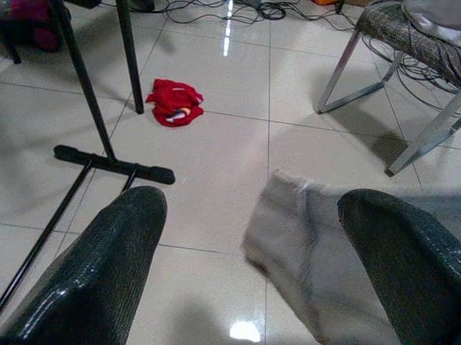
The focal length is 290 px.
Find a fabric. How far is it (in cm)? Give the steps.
Pixel: (176, 100)
Edge pixels: (147, 98), (203, 110)
Apparent size = √((203 − 147)² + (110 − 98)²) = 57 px
Real size ≈ 21.8 cm
Depth = focal length × real size ÷ apparent size = 290 × 21.8 ÷ 57 = 110.9 cm
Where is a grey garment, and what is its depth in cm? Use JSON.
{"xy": [436, 18], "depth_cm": 76.2}
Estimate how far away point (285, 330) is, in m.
0.731
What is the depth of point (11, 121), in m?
0.994
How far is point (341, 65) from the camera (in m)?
0.995
